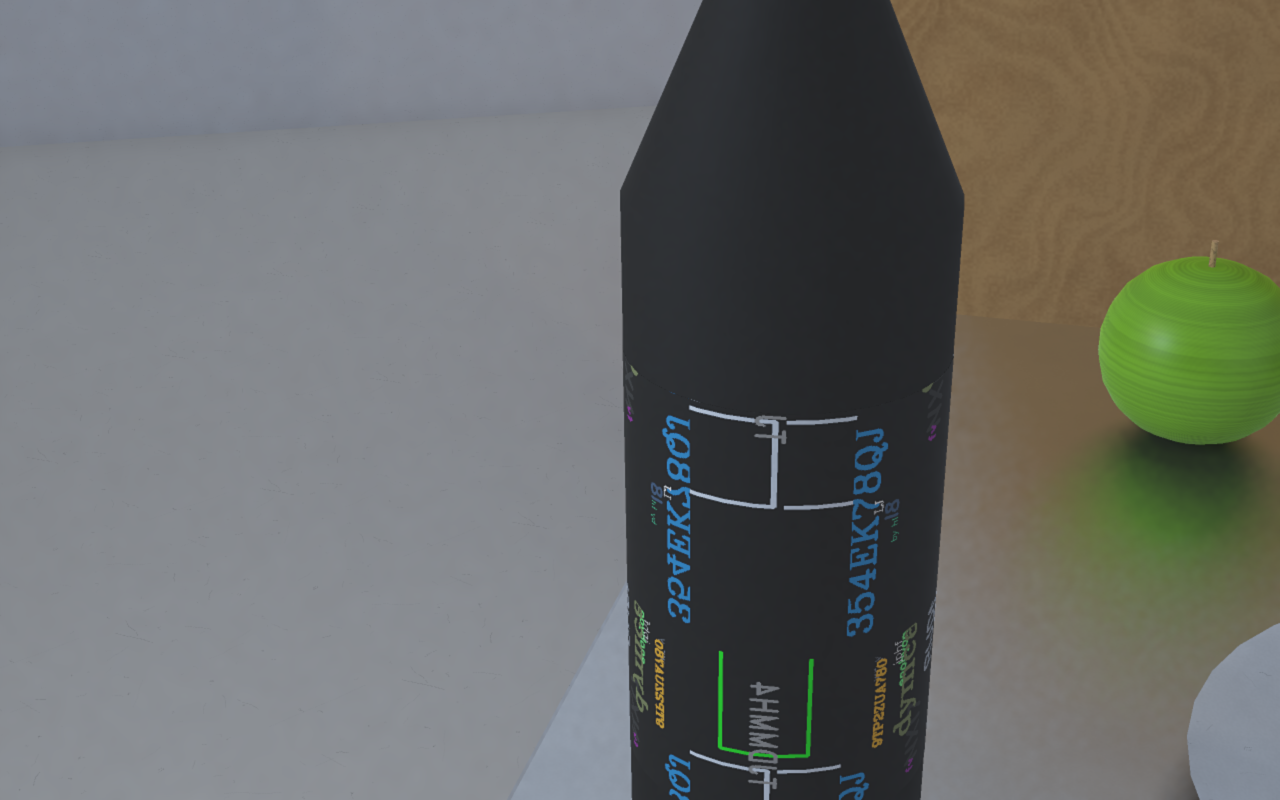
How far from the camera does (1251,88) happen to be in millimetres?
950

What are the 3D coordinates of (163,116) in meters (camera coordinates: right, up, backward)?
(-1.097, 0.653, -3.886)

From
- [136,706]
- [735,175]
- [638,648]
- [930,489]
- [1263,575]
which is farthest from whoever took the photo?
[136,706]

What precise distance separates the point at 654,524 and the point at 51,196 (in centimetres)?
341.1

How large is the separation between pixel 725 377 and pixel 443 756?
153.8 cm

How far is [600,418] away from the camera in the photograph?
2.559 metres

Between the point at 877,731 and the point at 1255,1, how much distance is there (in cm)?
67.1

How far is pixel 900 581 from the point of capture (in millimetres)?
384

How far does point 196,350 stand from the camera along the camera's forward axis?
110.54 inches

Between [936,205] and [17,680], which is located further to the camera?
[17,680]

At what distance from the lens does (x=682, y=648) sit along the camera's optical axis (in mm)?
392

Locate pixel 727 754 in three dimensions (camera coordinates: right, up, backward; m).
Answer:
(0.021, -0.083, -0.397)

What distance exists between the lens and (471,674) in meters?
1.962

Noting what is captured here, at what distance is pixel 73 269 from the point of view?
10.336 ft

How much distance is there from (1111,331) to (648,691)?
0.317m

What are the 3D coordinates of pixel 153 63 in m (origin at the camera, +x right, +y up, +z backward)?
(-1.105, 0.764, -3.832)

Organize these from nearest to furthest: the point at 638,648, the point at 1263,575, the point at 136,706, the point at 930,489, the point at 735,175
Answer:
the point at 735,175 → the point at 930,489 → the point at 638,648 → the point at 1263,575 → the point at 136,706

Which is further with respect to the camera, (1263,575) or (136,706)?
(136,706)

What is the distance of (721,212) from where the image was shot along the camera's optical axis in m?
0.343

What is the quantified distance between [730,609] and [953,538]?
9.44 inches

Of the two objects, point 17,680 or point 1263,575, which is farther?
point 17,680

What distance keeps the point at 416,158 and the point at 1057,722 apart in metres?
3.348

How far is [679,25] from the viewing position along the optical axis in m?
4.009
